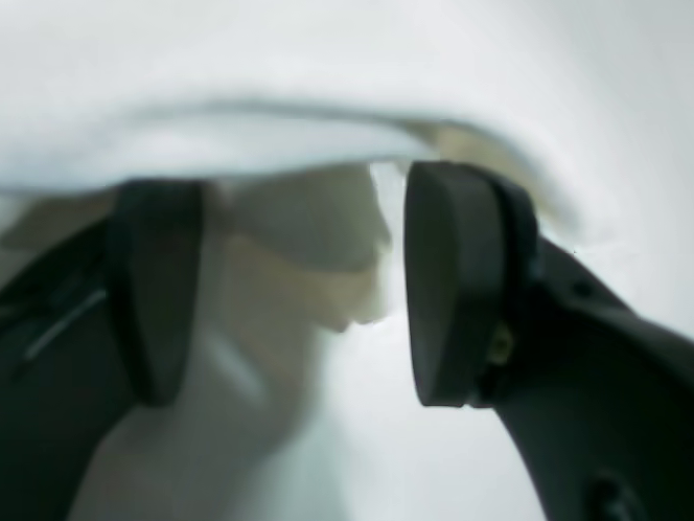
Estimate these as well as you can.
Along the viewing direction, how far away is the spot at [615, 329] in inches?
2.8

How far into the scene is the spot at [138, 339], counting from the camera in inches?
3.4

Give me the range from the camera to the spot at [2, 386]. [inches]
2.6

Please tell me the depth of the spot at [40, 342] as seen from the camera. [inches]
2.8

